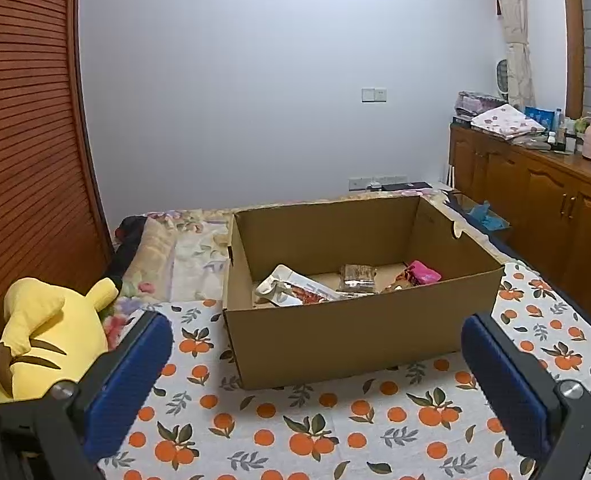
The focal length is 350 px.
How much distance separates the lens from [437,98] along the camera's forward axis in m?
2.116

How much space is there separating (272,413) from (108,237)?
3.875 ft

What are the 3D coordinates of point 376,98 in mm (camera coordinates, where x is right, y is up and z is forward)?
(521, 914, 2084)

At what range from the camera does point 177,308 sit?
0.509 metres

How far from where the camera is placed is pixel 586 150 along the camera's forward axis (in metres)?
1.270

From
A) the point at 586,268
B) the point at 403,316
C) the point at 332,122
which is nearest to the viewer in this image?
the point at 403,316

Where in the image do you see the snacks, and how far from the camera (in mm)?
(349, 280), 494 mm

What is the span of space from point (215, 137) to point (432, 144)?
1.486 m

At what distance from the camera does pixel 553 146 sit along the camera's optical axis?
4.758 feet

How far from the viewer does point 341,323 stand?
33.3cm

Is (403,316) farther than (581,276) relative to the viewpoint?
No

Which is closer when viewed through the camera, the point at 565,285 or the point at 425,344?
the point at 425,344

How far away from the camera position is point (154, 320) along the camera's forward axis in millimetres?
103

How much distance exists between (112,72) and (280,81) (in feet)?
3.580

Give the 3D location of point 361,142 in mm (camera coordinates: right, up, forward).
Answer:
(437, 645, 2213)

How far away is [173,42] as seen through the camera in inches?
69.63

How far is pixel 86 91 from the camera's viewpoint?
181.1 centimetres

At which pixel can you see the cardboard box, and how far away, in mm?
(355, 331), 341 mm

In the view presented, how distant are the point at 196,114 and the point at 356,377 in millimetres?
1983
